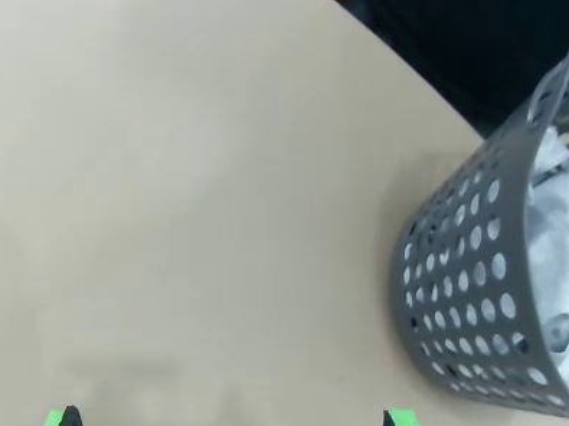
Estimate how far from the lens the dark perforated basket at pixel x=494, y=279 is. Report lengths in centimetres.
Roughly 28.2 centimetres.
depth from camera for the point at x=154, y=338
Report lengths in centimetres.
Roughly 37.3 centimetres.
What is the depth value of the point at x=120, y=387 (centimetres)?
Roughly 35.4 centimetres.
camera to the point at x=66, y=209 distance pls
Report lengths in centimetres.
Roughly 38.2 centimetres.
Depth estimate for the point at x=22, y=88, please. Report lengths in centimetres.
Roughly 40.1 centimetres.
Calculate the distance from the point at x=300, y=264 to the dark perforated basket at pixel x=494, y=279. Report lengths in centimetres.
Roughly 18.1 centimetres.
